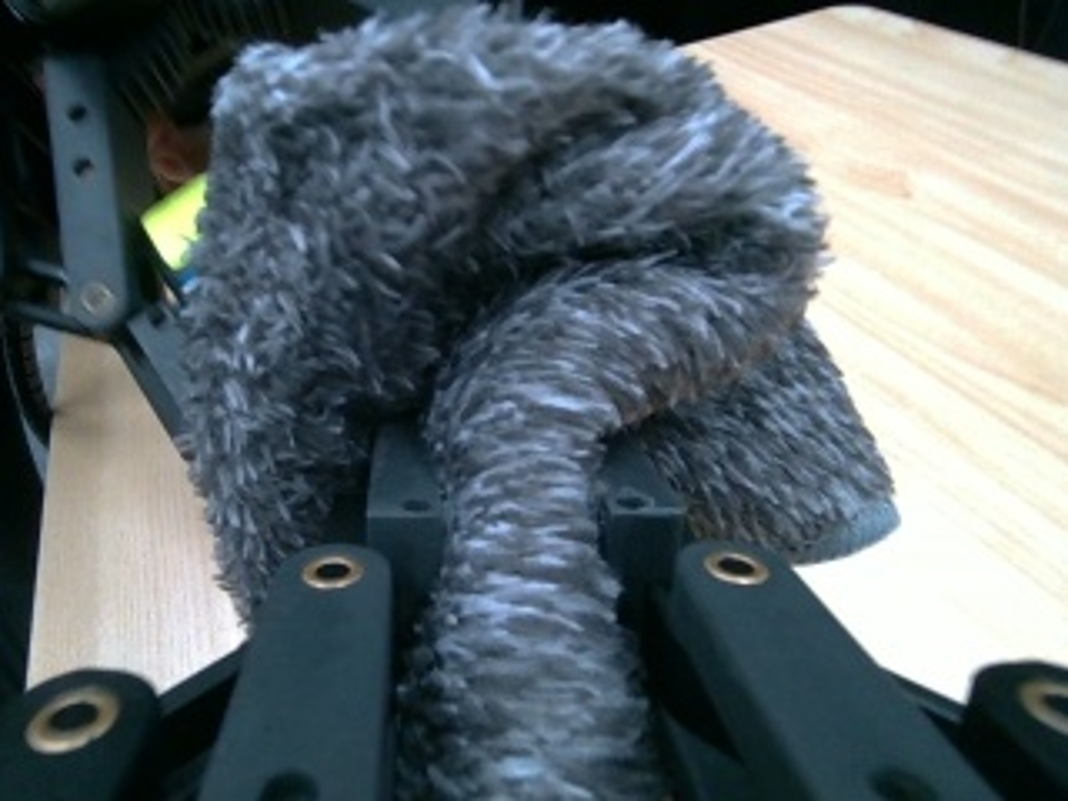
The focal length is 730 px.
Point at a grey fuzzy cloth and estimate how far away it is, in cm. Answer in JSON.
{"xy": [508, 248], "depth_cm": 8.1}
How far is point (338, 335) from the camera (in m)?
0.08
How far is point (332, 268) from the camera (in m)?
0.08
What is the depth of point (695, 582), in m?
0.07
